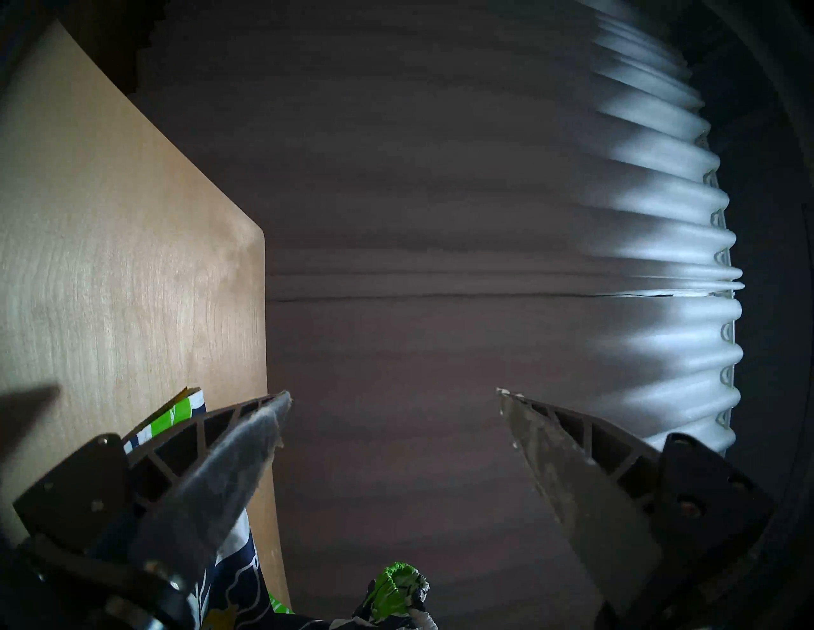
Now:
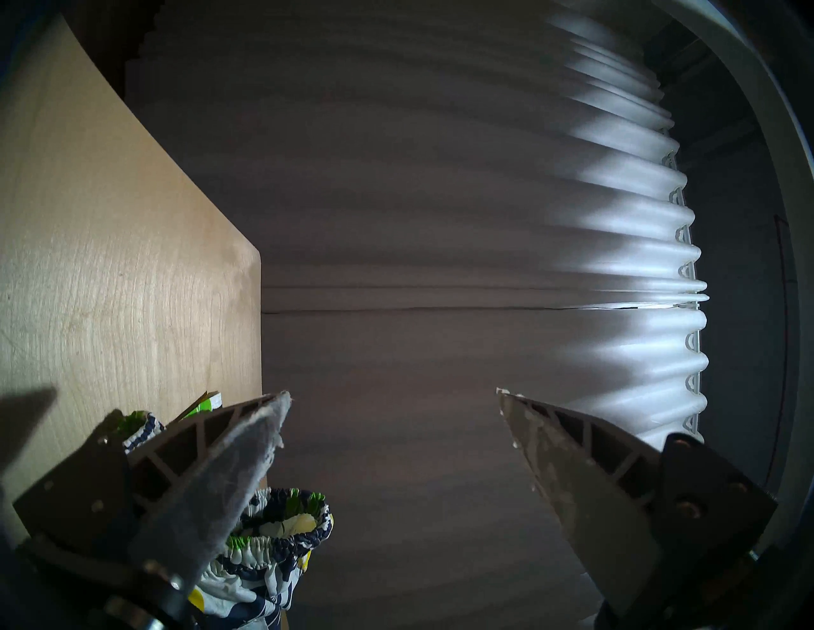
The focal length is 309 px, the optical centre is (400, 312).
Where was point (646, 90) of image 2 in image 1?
[675, 69]
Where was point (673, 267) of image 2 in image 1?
[708, 253]
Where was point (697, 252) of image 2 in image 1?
[733, 237]
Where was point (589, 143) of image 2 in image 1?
[620, 120]
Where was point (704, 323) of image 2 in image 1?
[739, 313]
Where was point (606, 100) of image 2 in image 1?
[635, 77]
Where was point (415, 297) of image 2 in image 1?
[435, 282]
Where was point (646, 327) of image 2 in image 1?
[680, 316]
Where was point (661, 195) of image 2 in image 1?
[695, 177]
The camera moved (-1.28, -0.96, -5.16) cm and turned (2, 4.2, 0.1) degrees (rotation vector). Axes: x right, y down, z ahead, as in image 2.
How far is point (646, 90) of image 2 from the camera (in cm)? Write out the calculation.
In image 1: (675, 69)
Lens distortion: too large to triangulate
Depth by eye ≈ 146.2 cm
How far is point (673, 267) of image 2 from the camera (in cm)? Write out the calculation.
In image 1: (708, 253)
Lens distortion: too large to triangulate
Depth by eye ≈ 141.9 cm
